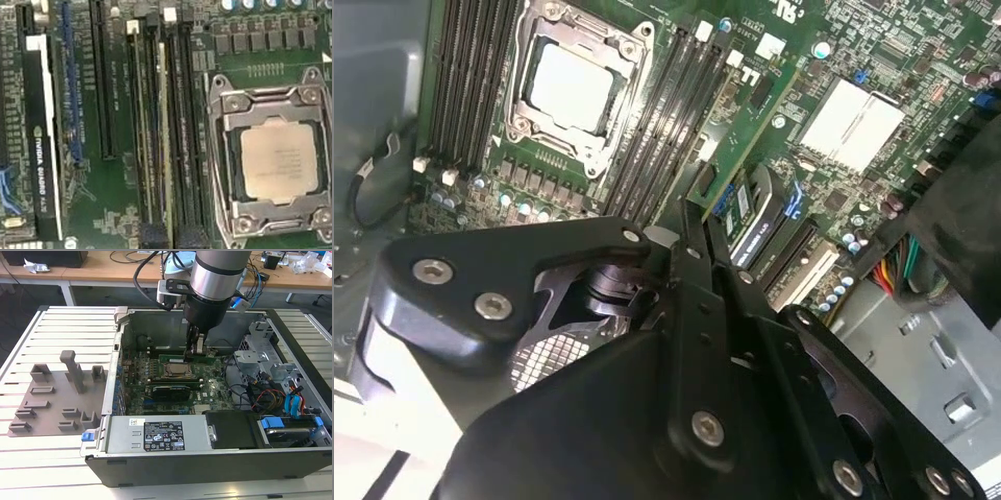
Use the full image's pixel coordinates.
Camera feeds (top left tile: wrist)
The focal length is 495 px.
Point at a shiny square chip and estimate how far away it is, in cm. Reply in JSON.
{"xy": [279, 163], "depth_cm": 27.9}
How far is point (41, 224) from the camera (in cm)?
20.9
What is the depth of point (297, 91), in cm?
28.6
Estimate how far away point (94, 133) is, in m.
0.28
